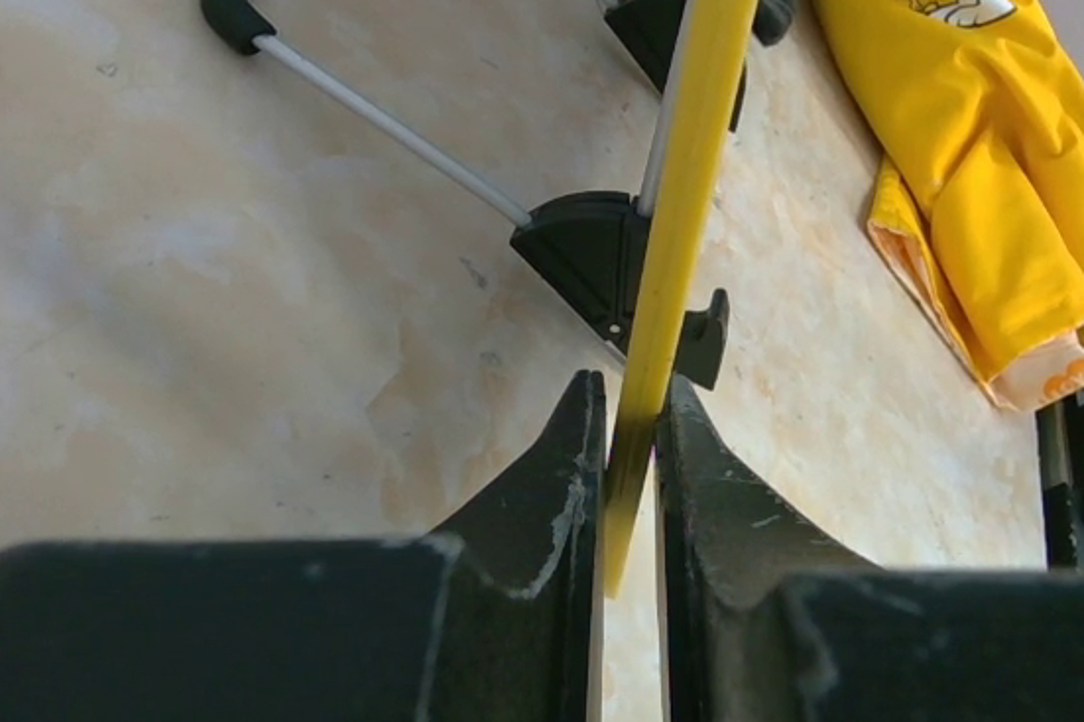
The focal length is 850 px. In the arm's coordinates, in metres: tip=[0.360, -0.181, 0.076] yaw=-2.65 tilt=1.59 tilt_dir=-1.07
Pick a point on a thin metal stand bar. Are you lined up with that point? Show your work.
Thin metal stand bar: at (278, 50)
Spot straight below the gripper: (433, 525)
Error right in the picture ~ -0.070 m
Error up in the picture ~ 0.102 m
Picture right, in the arm's axes = (cos(yaw), sin(yaw)) = (cos(-2.65), sin(-2.65)) = (-0.882, -0.472)
Picture up, in the arm's axes = (-sin(yaw), cos(yaw)) = (0.472, -0.882)
Move = error right * picture right + error up * picture up = -0.070 * (-0.882, -0.472) + 0.102 * (0.472, -0.882) = (0.110, -0.057) m
Target = tip + move = (0.360, -0.181) + (0.110, -0.057) = (0.470, -0.238) m
Length of the move = sqrt(0.110**2 + (-0.057)**2) = 0.124 m
Lined up (within 0.02 m)? 0.124 >= 0.02, so no
